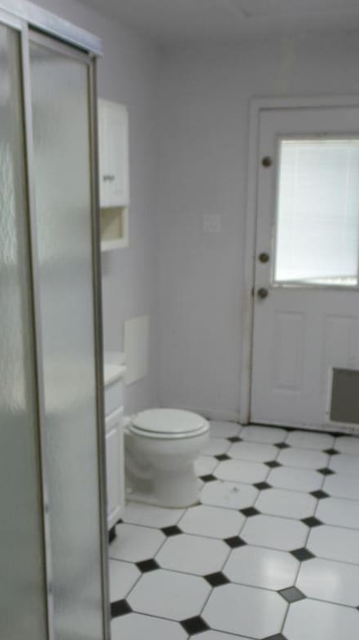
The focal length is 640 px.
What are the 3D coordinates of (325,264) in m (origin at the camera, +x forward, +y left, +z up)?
(4.31, -0.97, 0.37)

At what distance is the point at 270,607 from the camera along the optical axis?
2.61 metres

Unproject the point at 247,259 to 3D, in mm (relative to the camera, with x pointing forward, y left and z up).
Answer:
(4439, -469, 413)

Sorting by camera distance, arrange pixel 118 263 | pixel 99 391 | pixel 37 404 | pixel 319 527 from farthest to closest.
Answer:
pixel 118 263 > pixel 319 527 > pixel 99 391 > pixel 37 404

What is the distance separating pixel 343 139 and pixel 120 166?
158 cm

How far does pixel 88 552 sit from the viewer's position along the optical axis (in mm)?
1999

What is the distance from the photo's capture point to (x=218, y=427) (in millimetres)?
4601

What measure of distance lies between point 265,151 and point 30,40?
296cm

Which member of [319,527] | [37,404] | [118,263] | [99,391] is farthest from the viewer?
[118,263]

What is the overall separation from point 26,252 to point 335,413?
3364mm

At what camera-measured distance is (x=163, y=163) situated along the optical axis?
4.54m

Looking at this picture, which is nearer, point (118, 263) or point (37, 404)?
point (37, 404)

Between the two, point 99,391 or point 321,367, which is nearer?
point 99,391

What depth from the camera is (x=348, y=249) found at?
4.24 m

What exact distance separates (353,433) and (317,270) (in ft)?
3.80

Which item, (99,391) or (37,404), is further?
(99,391)

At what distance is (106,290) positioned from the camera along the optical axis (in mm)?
3802

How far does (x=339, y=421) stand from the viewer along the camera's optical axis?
4462mm

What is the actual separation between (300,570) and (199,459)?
1271 mm

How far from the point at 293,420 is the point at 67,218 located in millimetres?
3206

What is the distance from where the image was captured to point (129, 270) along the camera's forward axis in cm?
413

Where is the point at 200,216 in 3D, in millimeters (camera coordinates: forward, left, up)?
(4519, -148, 721)

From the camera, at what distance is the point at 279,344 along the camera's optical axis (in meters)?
4.50
